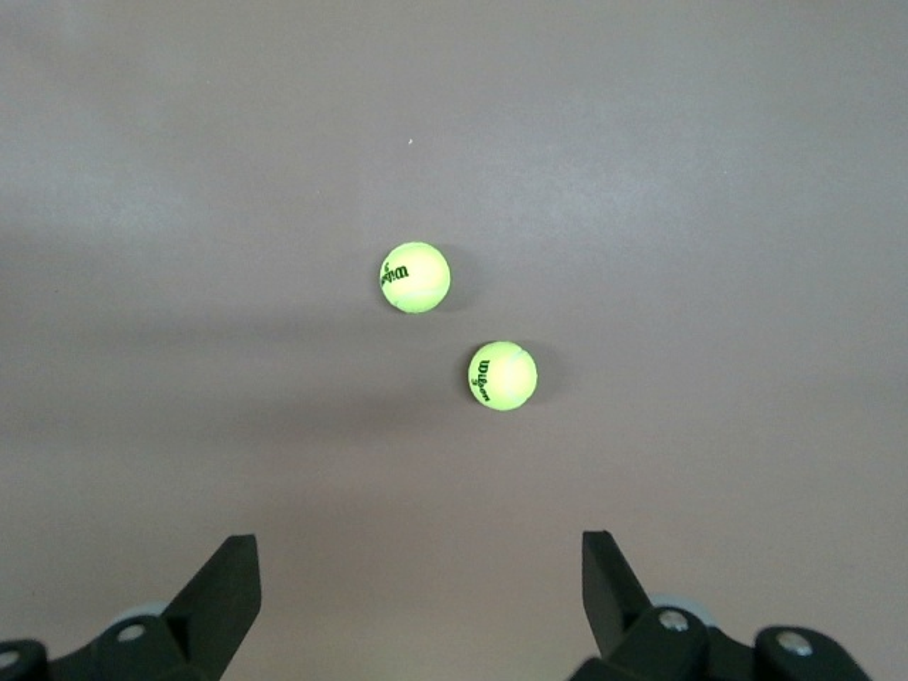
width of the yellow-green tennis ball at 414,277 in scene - 0.066 metres.
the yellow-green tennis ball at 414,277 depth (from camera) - 0.506 metres.
